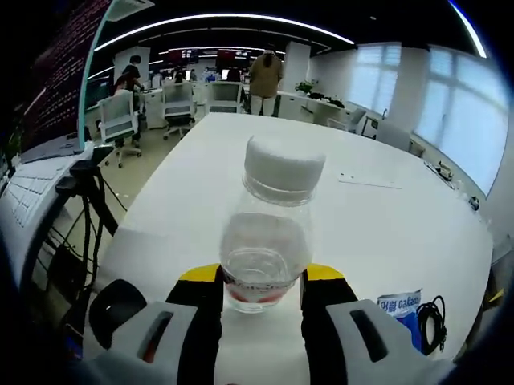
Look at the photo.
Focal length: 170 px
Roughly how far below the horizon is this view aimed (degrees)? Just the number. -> 38
